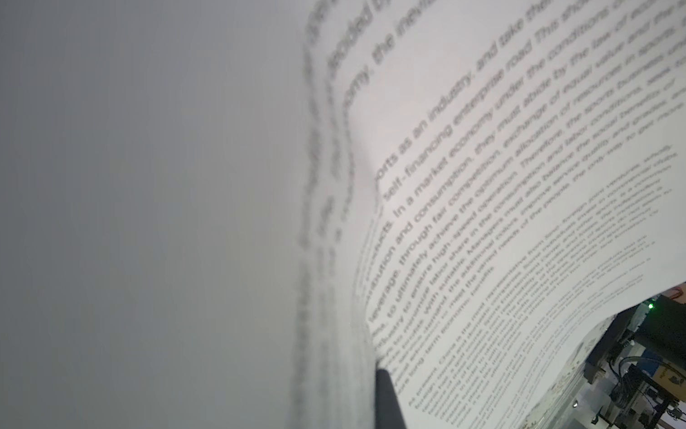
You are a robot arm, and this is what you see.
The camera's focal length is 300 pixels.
Query: How far back from the lens is the spot at [496, 361] in inches?
Result: Around 6 inches.
Query: Would you say the spot at [430, 92] sits under 1 inch away from the camera? Answer yes or no.
Result: No
Query: So how far away from us is the spot at [467, 136] in this picture in inches?
Result: Depth: 3 inches.
Query: Where along the depth axis is the spot at [682, 159], counting from the camera in inches?
Result: The spot at [682, 159] sits about 4 inches away.
